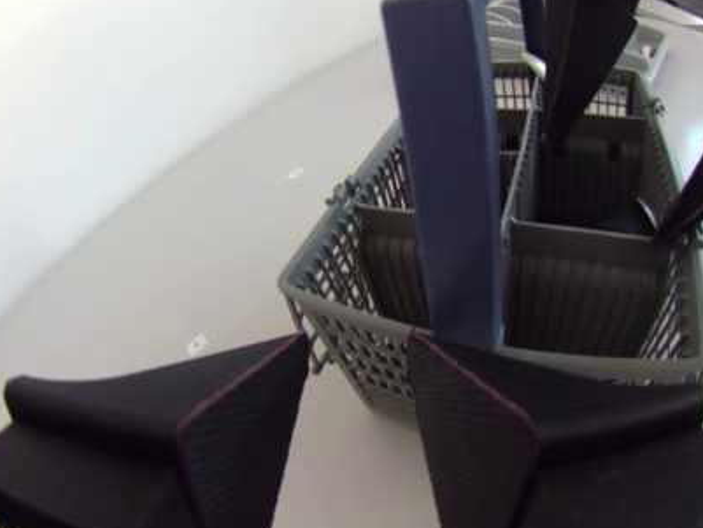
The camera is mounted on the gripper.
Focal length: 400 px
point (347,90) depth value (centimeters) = 59.8
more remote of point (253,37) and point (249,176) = point (253,37)
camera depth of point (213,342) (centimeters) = 30.1
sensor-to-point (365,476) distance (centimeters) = 19.9
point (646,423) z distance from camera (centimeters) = 3.5
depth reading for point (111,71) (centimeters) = 47.1
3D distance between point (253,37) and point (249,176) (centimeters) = 32.7
